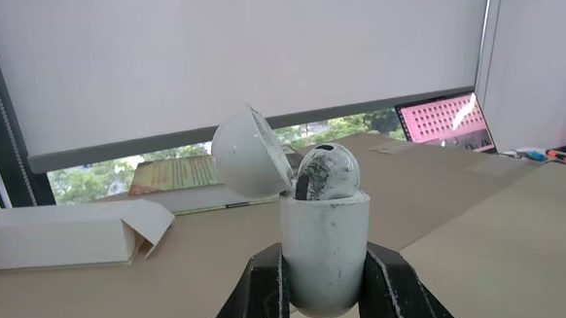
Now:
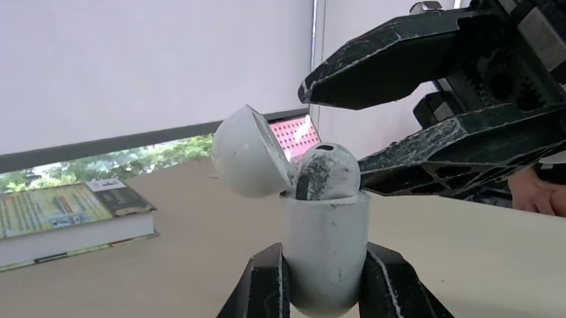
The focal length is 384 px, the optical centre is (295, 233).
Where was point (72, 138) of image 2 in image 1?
hidden
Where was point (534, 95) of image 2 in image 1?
out of view
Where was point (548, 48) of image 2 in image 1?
out of view
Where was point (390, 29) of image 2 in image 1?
out of view
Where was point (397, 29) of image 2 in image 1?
out of view
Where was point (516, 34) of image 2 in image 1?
out of view
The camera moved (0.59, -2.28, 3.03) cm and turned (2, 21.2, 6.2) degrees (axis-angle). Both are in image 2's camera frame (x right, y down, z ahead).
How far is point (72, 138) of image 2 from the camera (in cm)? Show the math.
Same point in image 1: hidden, so can't triangulate
Depth ≈ 70.2 cm
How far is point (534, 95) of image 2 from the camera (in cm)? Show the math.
Same point in image 1: out of view, so can't triangulate
Depth ≈ 11.6 cm
